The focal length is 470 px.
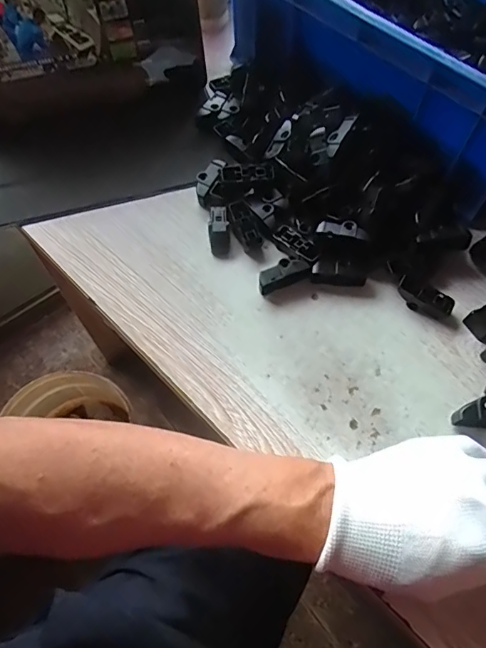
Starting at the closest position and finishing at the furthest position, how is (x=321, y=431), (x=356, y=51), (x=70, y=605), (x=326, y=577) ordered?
(x=321, y=431) < (x=70, y=605) < (x=356, y=51) < (x=326, y=577)

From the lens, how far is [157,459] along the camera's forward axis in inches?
11.46

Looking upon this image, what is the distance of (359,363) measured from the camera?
14.96 inches

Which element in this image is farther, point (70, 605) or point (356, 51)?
point (356, 51)

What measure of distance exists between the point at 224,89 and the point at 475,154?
0.850 ft

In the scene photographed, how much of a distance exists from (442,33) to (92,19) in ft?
1.187

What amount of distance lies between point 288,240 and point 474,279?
0.168 meters

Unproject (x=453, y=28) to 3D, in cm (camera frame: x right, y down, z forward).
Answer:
(22.7, -31.9, 50.7)

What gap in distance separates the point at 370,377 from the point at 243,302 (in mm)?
122

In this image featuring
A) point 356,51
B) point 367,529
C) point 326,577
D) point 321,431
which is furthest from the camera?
point 326,577

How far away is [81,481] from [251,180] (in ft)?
0.942

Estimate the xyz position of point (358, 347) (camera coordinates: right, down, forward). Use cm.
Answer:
(9.4, 2.0, 38.6)

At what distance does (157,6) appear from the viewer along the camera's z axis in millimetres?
444

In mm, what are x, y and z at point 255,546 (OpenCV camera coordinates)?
(8, 135, 284)

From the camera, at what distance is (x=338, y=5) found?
38.3 centimetres

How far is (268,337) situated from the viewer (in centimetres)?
39.1

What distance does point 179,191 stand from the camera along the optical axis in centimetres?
45.6

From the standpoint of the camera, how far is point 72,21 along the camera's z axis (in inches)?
17.19

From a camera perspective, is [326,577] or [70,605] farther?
[326,577]

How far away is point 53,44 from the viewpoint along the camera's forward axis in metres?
0.446

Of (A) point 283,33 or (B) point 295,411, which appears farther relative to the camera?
(A) point 283,33

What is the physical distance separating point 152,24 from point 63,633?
543mm

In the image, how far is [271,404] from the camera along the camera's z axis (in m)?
0.366
